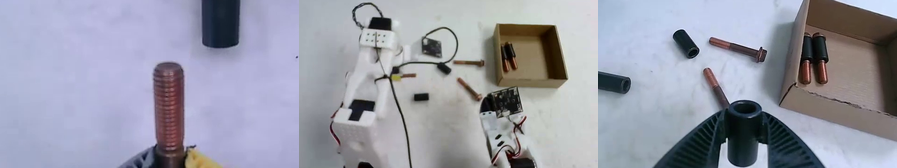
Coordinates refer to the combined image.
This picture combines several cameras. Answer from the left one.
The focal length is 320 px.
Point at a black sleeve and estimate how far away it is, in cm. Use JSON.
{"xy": [219, 7], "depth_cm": 14.5}
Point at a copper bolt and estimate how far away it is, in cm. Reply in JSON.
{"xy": [168, 113], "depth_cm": 10.5}
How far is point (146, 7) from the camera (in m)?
0.158
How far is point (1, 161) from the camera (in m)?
0.185
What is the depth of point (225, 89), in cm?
17.9
